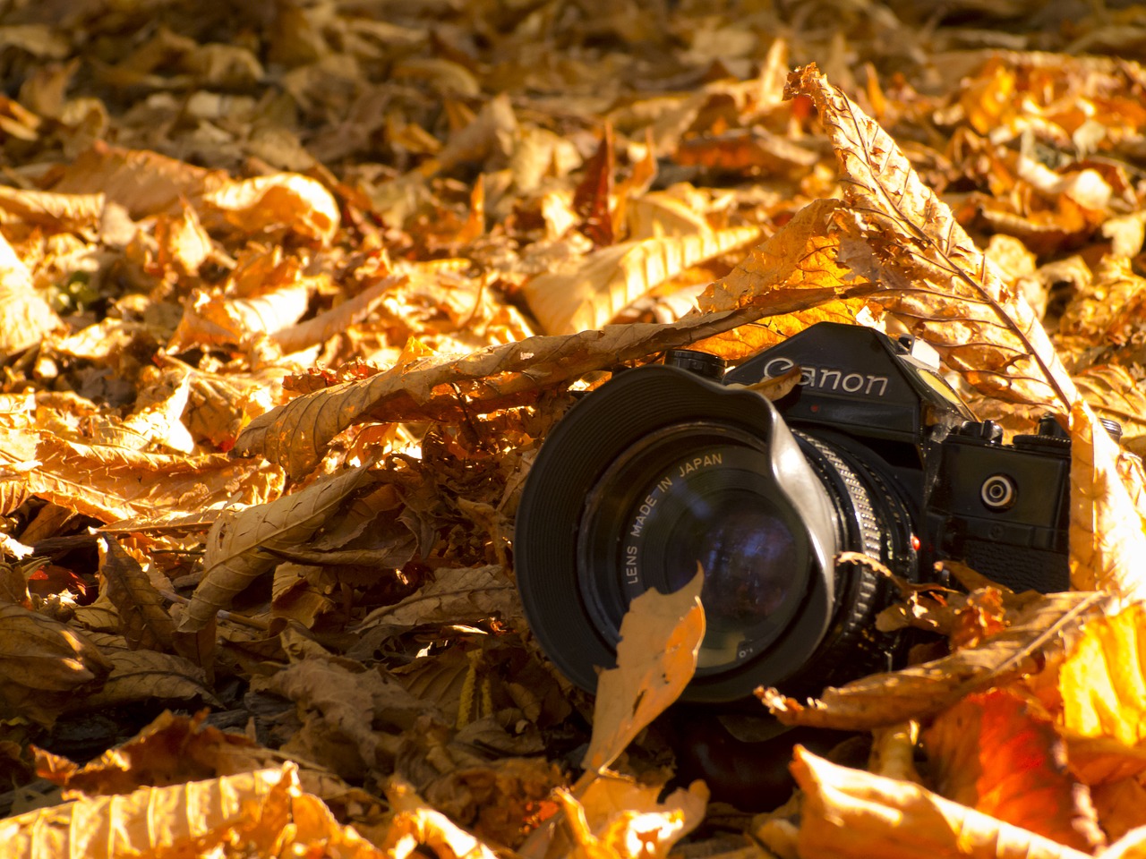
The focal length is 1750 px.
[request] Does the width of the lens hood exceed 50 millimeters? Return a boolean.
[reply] true
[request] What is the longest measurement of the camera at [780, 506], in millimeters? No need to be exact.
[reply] 127 millimeters
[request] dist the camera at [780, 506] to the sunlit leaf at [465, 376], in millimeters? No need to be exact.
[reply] 98 millimeters
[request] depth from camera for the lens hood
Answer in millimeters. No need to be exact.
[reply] 400 millimeters
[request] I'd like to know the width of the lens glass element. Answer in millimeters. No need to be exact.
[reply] 52 millimeters
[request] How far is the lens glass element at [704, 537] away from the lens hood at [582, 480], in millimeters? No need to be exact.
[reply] 31 millimeters
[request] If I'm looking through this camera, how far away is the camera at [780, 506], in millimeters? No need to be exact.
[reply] 384 millimeters
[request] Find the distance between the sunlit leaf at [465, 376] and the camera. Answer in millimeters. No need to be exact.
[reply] 443 millimeters
